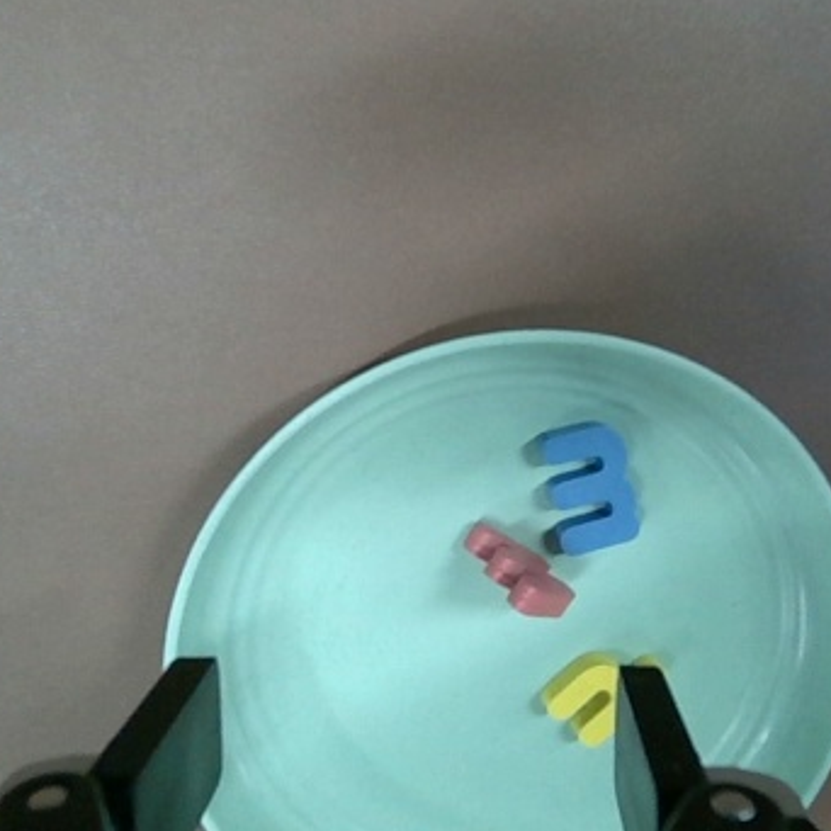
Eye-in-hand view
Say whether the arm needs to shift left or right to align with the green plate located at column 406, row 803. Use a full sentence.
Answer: In the photo, the green plate located at column 406, row 803 is found to the left of the gripper.
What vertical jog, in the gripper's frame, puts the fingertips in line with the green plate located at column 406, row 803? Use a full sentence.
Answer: For the arm to point straight at the green plate located at column 406, row 803, its up/down shift in gripper coordinates is 83 millimeters down.
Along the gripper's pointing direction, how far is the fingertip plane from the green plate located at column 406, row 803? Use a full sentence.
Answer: Only counting the approach direction, the green plate located at column 406, row 803 is forward of the fingertip plane by 123 millimeters.
